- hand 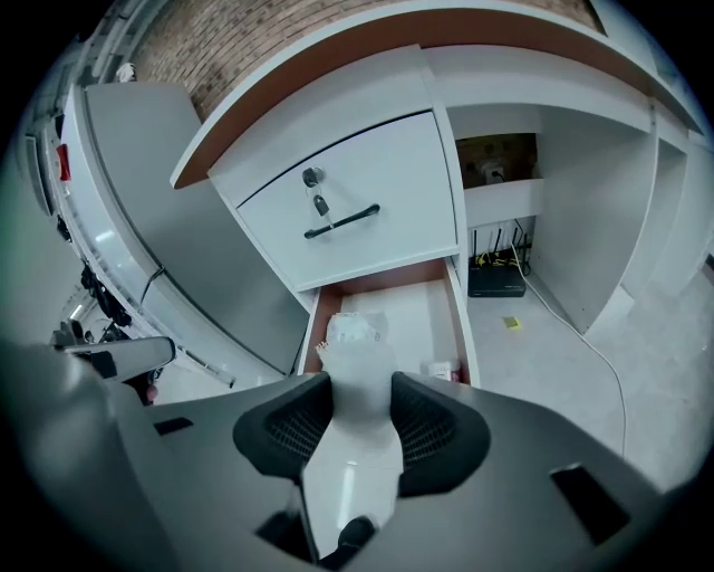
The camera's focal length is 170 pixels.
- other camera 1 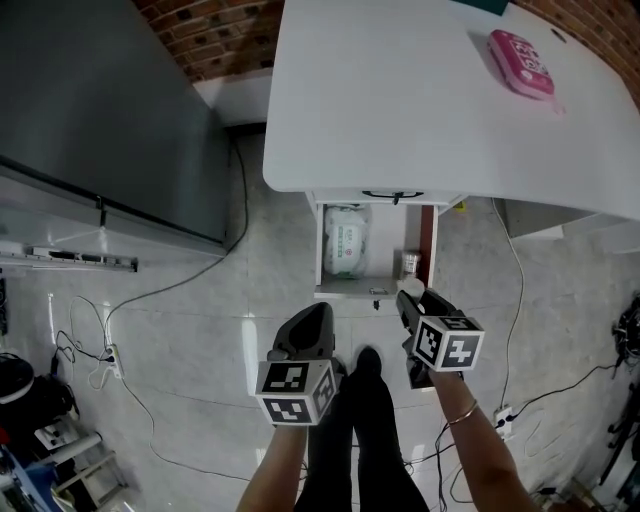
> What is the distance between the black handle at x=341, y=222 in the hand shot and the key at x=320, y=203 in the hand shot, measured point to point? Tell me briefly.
approx 40 millimetres
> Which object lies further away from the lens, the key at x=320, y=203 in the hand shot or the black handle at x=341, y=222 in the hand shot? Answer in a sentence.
The farther one is the black handle.
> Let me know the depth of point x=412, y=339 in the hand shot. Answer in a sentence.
It's 368 millimetres away.
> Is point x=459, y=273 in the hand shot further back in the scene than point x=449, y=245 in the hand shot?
yes
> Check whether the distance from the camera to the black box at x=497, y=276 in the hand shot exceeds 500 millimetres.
yes
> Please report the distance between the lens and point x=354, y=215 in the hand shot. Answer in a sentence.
Its depth is about 212 millimetres.
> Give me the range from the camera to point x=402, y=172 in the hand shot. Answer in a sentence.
Point x=402, y=172 in the hand shot sits about 186 millimetres away.
